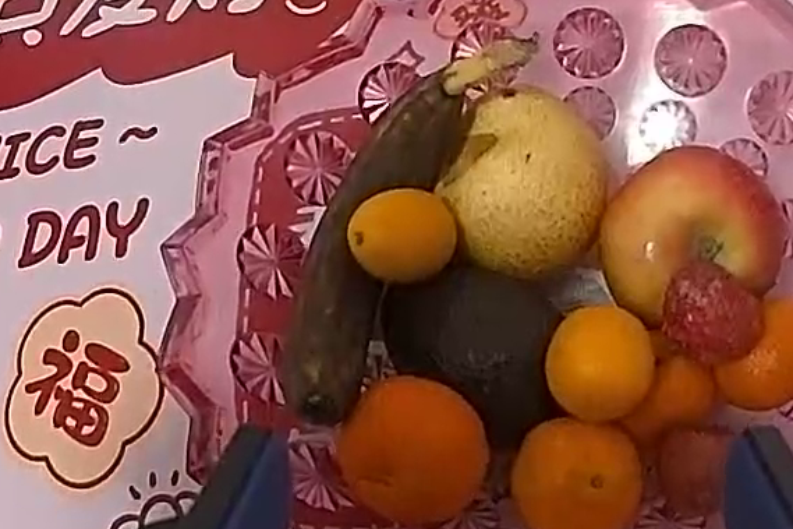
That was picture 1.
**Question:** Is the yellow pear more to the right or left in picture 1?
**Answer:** right

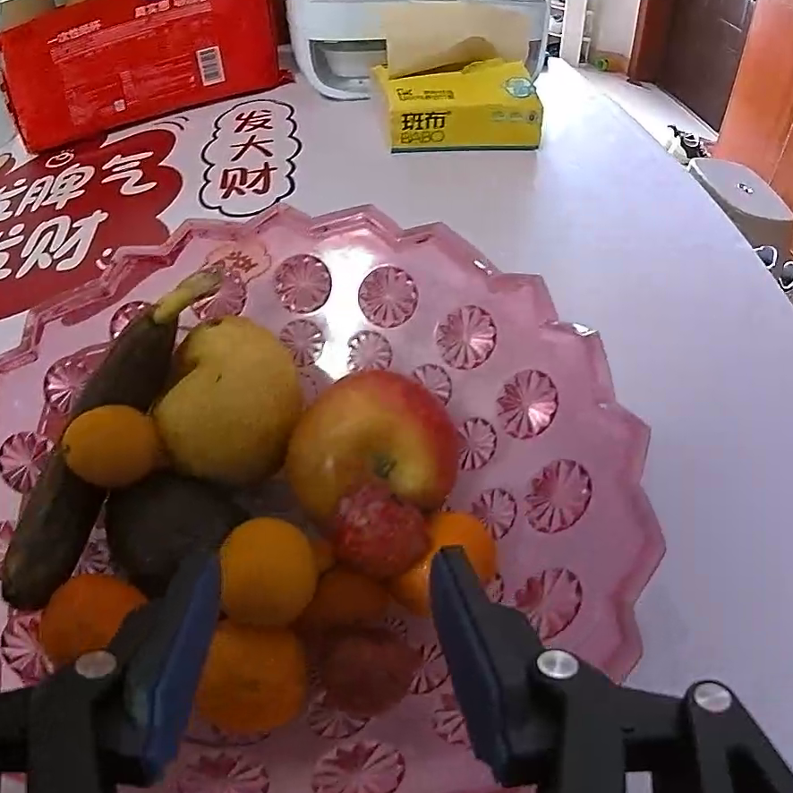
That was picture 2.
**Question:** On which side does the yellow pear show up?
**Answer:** left

